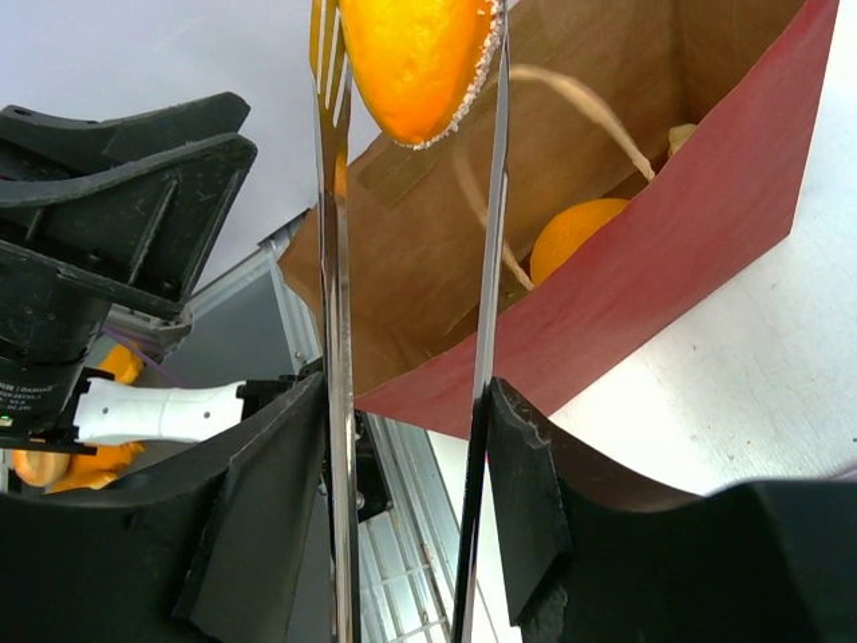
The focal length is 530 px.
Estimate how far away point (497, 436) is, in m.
0.123
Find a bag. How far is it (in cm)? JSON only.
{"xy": [733, 67], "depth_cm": 33.8}
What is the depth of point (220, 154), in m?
0.215
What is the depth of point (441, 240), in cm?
41.7
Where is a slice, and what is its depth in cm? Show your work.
Location: (418, 52)
Opposite edges: (354, 74), (486, 74)
Span in the image = 486 - 354 = 132 px
Physical span: about 4.2 cm
Depth = focal length * physical span / span in the image = 530 * 4.2 / 132 = 16.9 cm
